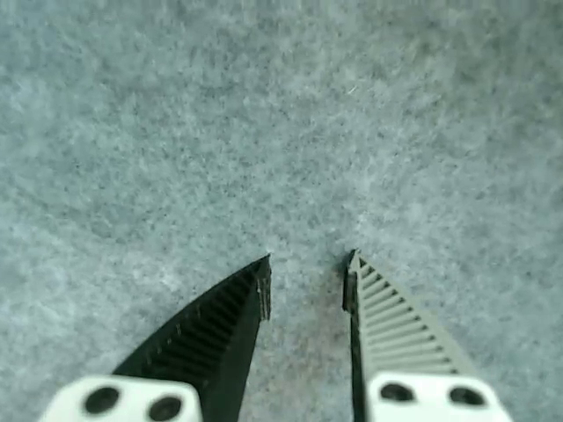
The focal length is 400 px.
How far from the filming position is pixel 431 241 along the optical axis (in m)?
0.13

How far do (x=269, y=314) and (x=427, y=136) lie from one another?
0.07 m

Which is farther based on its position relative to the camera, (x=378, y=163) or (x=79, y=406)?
(x=378, y=163)

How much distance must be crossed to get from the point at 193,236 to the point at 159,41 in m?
0.06

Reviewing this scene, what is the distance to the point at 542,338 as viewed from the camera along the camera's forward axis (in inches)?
5.31

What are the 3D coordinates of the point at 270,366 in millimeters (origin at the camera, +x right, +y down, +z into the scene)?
(-3, 52, 130)

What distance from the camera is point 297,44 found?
118mm

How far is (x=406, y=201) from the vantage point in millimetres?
126

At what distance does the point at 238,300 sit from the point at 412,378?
0.05 m

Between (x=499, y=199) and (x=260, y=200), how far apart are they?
7.6cm

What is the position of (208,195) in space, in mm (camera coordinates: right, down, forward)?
(-22, -4, 121)

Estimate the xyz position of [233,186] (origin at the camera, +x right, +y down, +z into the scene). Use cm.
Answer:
(-1.4, -0.7, 12.2)

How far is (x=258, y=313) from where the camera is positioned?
0.12 meters

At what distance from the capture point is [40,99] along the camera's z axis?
114 millimetres

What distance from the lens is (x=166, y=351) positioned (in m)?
0.09

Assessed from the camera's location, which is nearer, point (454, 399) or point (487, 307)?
point (454, 399)

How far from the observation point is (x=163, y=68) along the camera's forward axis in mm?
116

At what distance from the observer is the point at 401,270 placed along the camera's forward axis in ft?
0.42

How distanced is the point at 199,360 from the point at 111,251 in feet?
0.17

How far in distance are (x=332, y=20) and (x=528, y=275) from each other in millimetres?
103

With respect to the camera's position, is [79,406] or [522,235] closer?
[79,406]
